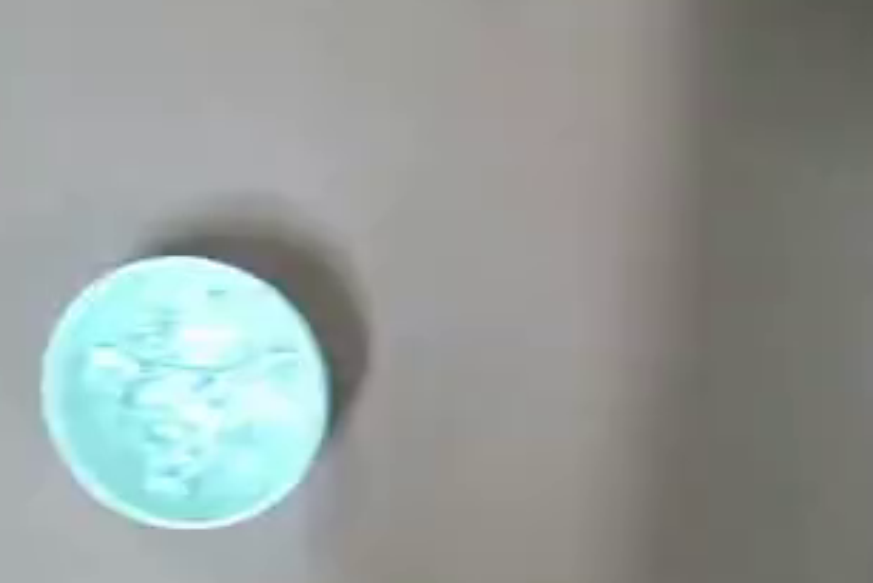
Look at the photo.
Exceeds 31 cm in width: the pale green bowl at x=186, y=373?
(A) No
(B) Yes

(A)

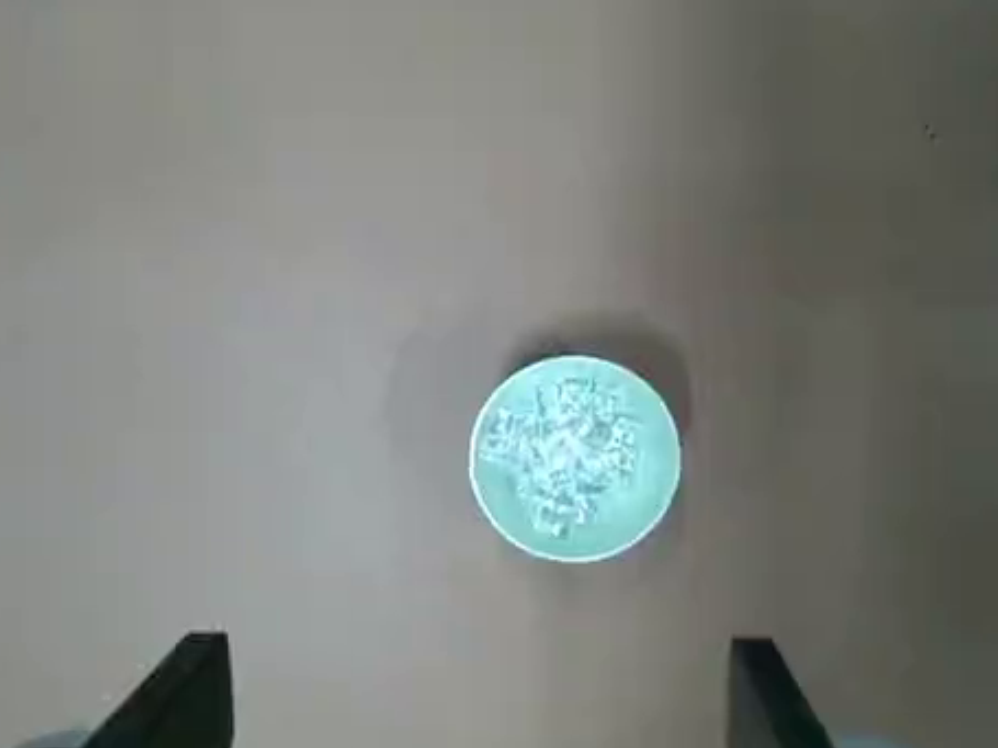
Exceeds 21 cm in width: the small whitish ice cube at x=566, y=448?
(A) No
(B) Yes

(A)

